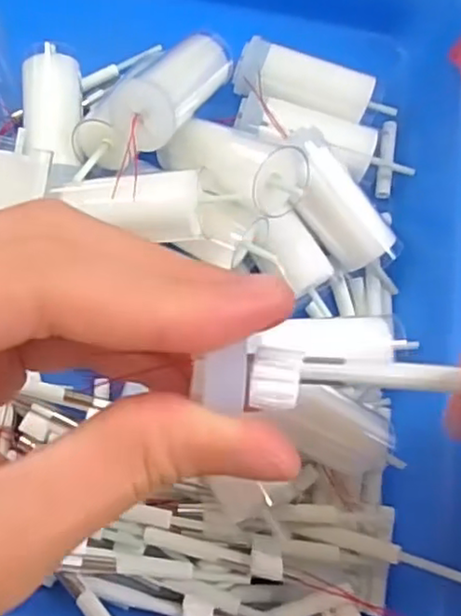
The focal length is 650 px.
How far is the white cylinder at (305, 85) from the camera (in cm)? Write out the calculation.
Edge pixels: (237, 62), (367, 107)
True size ≈ 4.9 cm
Apparent size = sqrt((367 - 237)^2 + (107 - 62)^2) = 138 px
Distance = focal length * true size / apparent size = 650 * 4.9 / 138 = 23.1 cm
